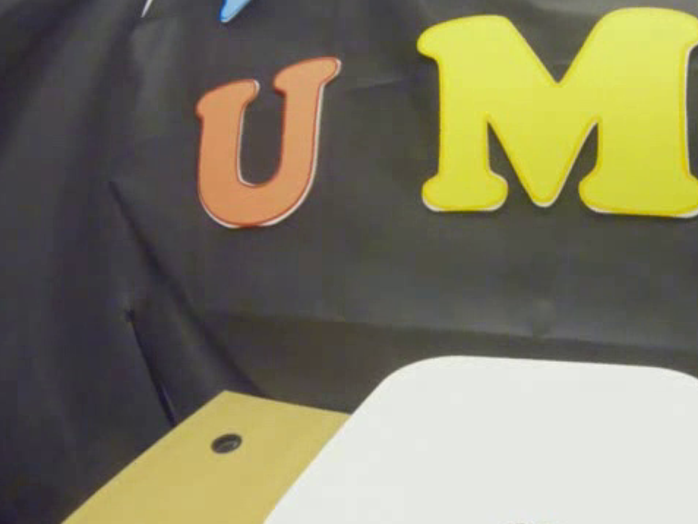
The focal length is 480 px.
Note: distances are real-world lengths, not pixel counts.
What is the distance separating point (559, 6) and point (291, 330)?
2.037ft

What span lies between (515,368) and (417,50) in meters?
0.486

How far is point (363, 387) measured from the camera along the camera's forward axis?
2.198 feet

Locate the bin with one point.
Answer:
[520,464]

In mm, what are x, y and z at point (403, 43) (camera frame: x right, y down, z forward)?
(38, -330, 562)

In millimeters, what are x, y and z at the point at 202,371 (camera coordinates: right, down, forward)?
(-307, 221, 888)

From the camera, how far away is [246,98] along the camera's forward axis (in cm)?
72.9

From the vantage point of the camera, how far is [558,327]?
48.9 cm

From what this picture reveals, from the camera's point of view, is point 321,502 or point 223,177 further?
point 223,177

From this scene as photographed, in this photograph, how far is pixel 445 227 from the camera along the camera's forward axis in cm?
55.3

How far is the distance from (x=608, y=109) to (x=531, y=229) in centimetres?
17.8

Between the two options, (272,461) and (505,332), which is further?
(272,461)

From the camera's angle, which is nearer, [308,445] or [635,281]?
[635,281]

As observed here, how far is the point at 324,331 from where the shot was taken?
682 mm

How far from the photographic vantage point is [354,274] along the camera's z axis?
2.081 ft

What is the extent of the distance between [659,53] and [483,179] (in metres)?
0.263

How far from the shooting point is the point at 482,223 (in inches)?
20.73

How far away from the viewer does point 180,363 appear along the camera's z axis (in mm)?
929
